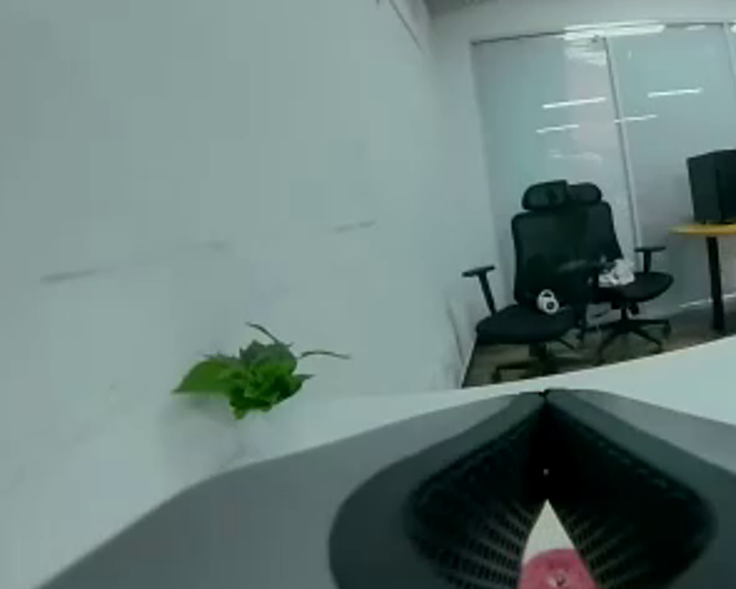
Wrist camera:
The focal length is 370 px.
(1) By how much does the camera's distance to pixel (527, 123) exceed its distance to pixel (205, 210)?
A. 1.70 metres B. 2.78 metres C. 4.56 metres D. 7.46 metres
Solution: A
(2) How do pixel (208, 136) and pixel (537, 6) compare, which is closer to the camera?
A. pixel (208, 136) B. pixel (537, 6)
Solution: A
(3) Distance from pixel (537, 6) to pixel (667, 126)?
A. 0.13 metres B. 1.39 metres C. 0.63 metres D. 0.29 metres
Solution: B
(4) Pixel (667, 126) and pixel (188, 268): which one is nearer to the camera?
A. pixel (667, 126) B. pixel (188, 268)
Solution: B
(5) Give me the range from the camera to pixel (385, 330).
A. 1.27 metres B. 2.24 metres
Solution: A
(6) What is the direct line distance between pixel (208, 136) and pixel (205, 210)?
A. 0.13 metres B. 0.25 metres
Solution: A
